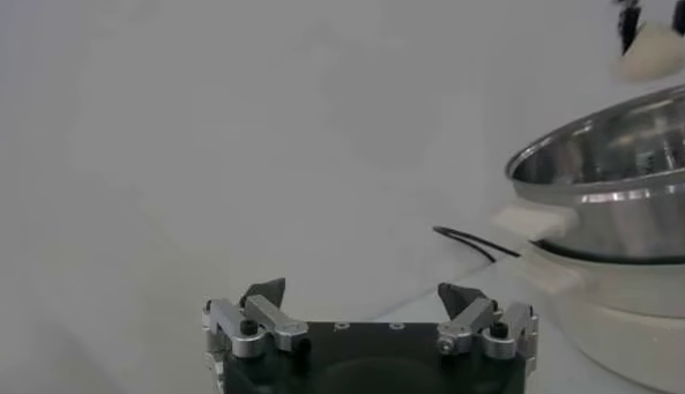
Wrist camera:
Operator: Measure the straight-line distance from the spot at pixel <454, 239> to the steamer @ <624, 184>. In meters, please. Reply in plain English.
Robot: 0.399 metres
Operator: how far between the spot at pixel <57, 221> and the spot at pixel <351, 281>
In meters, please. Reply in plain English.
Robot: My estimate is 0.444 metres.
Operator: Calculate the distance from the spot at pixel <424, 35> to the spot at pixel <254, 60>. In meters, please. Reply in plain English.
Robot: They're about 0.275 metres apart.
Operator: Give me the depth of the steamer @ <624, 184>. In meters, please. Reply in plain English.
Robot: Maybe 0.293 metres.
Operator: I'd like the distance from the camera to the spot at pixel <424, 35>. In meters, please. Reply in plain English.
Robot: 0.620 metres from the camera.
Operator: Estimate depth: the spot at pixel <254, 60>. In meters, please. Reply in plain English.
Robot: I'd say 0.563 metres.
